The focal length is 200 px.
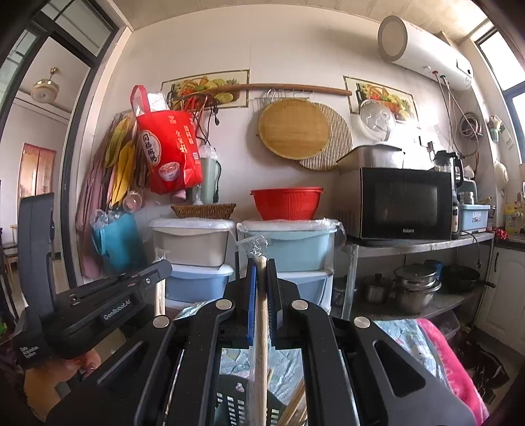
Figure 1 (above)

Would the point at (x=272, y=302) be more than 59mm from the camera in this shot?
Yes
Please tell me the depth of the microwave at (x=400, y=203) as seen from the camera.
About 583mm
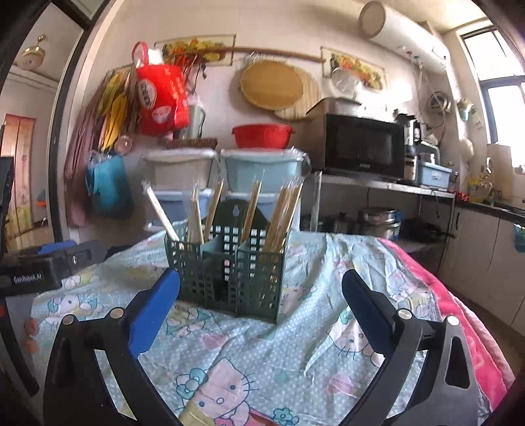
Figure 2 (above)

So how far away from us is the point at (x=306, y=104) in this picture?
About 1061mm
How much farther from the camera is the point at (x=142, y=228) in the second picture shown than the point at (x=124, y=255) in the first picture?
250mm
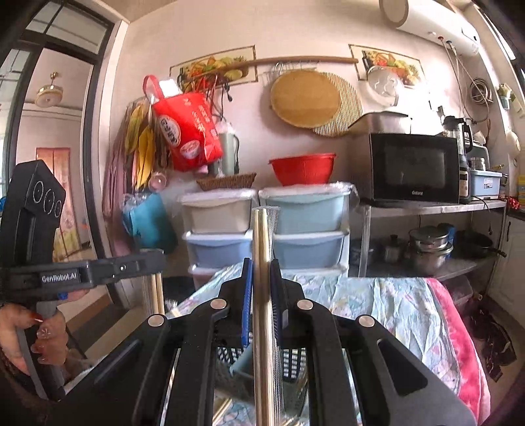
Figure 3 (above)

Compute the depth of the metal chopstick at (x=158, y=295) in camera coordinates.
About 147mm
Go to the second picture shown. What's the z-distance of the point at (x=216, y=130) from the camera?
About 1069mm
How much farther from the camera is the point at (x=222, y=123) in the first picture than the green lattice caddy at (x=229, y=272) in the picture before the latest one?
744mm
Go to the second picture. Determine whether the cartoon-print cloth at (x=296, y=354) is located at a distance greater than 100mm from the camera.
Yes
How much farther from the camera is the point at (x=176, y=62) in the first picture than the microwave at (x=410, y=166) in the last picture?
430mm
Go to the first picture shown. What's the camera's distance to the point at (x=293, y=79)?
About 983mm
